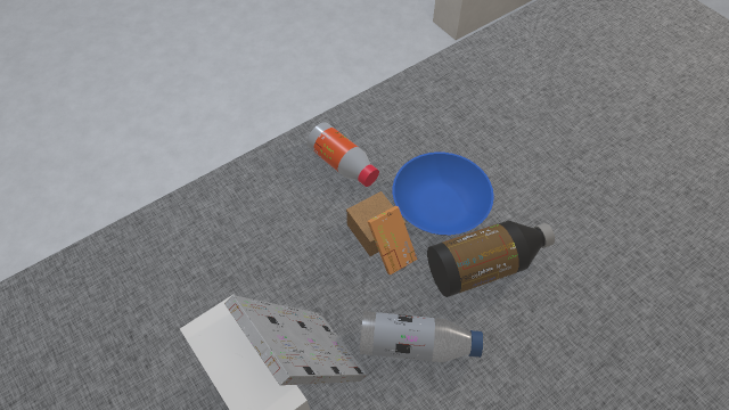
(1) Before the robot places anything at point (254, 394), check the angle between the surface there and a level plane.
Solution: 0 deg.
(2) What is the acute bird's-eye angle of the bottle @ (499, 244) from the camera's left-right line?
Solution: 20 deg.
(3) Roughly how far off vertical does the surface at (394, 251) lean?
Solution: 39 deg.
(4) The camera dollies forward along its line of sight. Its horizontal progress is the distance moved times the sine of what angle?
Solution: 34 deg.
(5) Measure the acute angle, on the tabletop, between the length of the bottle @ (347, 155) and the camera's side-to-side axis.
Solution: 45 deg.
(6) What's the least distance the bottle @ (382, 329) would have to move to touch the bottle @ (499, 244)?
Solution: 1.2 inches.
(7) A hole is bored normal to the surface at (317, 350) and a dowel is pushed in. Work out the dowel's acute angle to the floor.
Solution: 27 deg.
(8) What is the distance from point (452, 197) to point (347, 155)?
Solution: 6.3 inches.
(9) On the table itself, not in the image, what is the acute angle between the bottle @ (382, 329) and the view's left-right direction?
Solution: 6 deg.
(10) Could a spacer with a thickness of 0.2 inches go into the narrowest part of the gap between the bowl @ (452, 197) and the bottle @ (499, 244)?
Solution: Yes.
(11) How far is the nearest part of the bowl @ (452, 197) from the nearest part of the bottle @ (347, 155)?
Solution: 1.1 inches.
